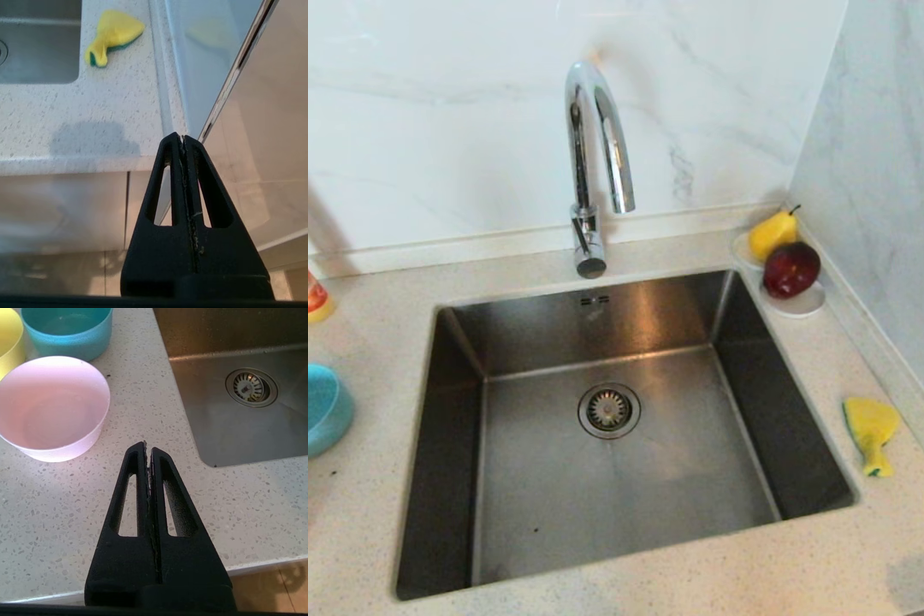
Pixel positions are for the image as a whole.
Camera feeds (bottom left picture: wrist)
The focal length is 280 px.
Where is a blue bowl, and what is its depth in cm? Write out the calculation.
Location: (66, 328)
Endpoints: (28, 335), (111, 335)
Span in pixels = 111 - 28 = 83 px
True span ~ 9.9 cm
Distance = focal length * true span / span in pixels = 280 * 9.9 / 83 = 33.4 cm
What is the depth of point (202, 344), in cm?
63.6
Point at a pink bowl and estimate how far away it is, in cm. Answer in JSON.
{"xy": [50, 408], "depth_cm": 31.2}
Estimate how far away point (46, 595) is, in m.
0.236
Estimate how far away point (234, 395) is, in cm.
58.8
